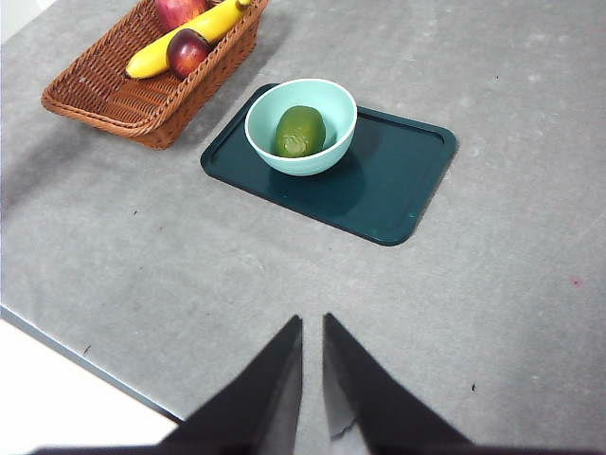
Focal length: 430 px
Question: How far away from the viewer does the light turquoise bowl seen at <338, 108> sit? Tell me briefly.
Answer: Close to 46.7 cm.

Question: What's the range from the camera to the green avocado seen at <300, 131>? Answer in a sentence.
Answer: I'd estimate 45.0 cm.

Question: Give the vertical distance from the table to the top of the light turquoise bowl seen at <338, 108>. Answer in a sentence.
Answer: It reaches 6.1 cm.

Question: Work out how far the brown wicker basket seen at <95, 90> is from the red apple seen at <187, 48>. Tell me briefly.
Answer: Around 15.0 cm.

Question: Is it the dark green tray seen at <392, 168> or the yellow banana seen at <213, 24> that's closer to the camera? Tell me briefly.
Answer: Looks like the dark green tray.

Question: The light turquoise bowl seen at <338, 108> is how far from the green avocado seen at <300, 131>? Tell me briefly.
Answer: Approximately 5.3 cm.

